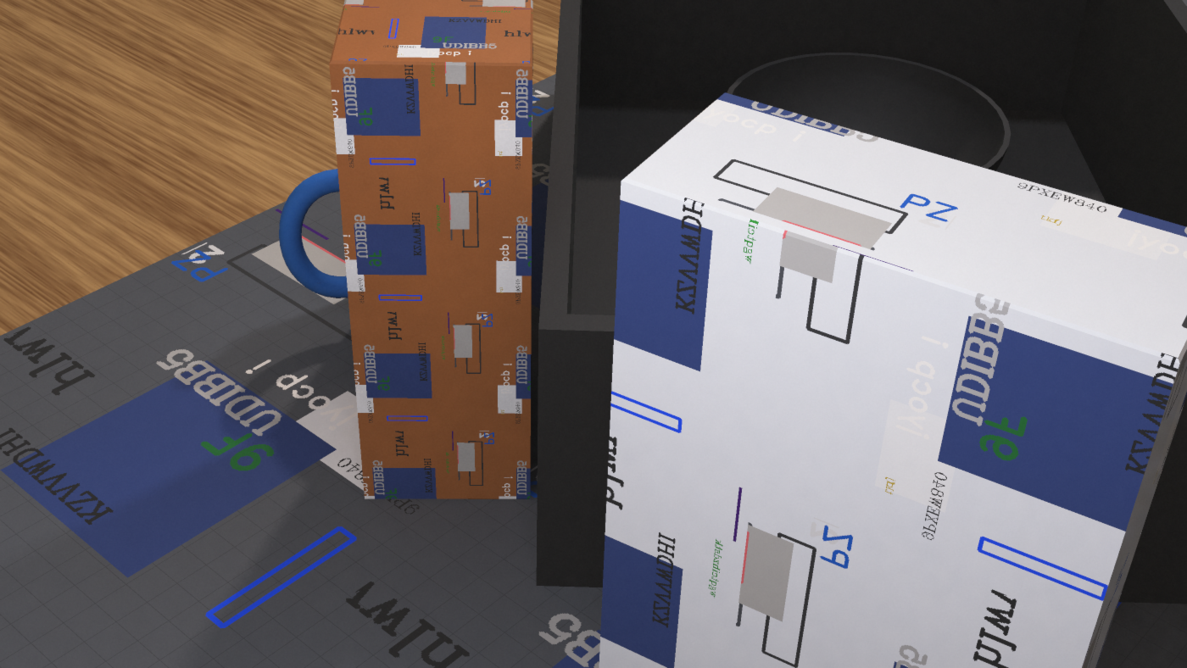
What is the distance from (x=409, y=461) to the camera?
60.0 centimetres

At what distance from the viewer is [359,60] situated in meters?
0.50

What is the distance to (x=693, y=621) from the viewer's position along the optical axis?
47.0 cm

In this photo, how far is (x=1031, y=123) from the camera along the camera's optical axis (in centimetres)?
87.9

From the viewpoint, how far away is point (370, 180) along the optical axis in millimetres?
524

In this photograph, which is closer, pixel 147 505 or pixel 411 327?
pixel 411 327

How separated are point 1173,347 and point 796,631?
0.15 metres

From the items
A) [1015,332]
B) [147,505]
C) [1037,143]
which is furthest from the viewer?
[1037,143]

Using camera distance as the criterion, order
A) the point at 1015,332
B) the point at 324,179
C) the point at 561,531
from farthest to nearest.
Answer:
the point at 324,179 > the point at 561,531 > the point at 1015,332

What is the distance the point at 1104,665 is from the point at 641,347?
0.800 ft

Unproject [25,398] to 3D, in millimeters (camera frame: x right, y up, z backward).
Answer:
(-245, -28, -657)

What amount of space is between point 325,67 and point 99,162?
39.2 cm

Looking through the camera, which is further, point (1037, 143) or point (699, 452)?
point (1037, 143)

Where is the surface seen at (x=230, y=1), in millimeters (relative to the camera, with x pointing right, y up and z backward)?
(-584, 535, -2448)

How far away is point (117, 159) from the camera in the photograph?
2.04 meters

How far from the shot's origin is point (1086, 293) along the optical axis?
359 millimetres

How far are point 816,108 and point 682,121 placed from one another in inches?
2.99

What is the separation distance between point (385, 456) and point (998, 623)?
0.890 feet

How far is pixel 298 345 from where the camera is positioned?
0.69 m

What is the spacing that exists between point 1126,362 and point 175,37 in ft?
7.15

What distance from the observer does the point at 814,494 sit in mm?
417

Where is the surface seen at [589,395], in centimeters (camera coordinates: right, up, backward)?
(-0.1, -2.1, -52.1)

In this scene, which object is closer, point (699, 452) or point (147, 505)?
point (699, 452)
